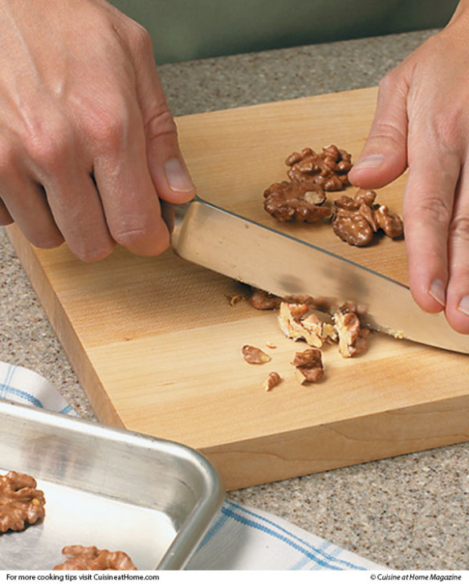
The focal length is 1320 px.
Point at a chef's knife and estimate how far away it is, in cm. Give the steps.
Position in the image: (303, 271)
Endpoints: (173, 218), (467, 339)
Size in pixels = √((467 − 173)² + (339 − 218)²) = 318 px
Physical size ≈ 13.8 cm
Distance from the camera = focal length × physical size ÷ size in pixels = 1320 × 13.8 ÷ 318 = 57.3 cm
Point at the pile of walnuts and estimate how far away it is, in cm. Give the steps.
Position in the image: (315, 202)
Endpoints: (287, 175), (401, 234)
Size in pixels = √((401 − 287)² + (234 − 175)²) = 128 px
Physical size ≈ 6.3 cm
Distance from the camera = focal length × physical size ÷ size in pixels = 1320 × 6.3 ÷ 128 = 65.0 cm
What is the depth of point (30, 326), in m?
0.602
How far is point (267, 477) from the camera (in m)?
0.533
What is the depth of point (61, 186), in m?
0.549
